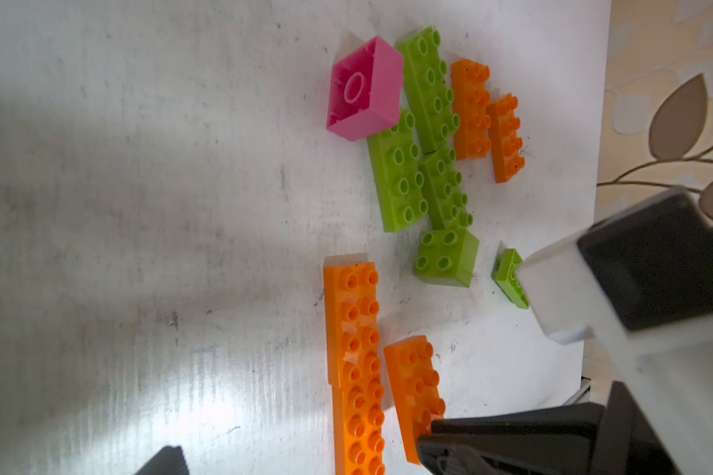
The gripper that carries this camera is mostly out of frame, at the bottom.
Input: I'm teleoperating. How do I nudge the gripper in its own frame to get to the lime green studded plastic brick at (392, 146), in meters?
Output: Move 0.043 m right, 0.071 m up and 0.132 m forward.
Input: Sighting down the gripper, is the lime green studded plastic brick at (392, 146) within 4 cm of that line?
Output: no
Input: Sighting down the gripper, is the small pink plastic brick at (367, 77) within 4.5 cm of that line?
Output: no
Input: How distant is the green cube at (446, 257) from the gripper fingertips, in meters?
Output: Distance is 0.147 m.
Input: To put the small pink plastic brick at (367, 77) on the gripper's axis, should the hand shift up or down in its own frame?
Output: To aim directly at the small pink plastic brick at (367, 77), the end effector must shift, in its own frame, up.
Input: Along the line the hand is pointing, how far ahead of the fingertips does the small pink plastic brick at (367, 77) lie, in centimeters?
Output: That'd be 10.8 cm.
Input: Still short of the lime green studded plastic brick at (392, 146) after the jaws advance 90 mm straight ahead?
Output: yes
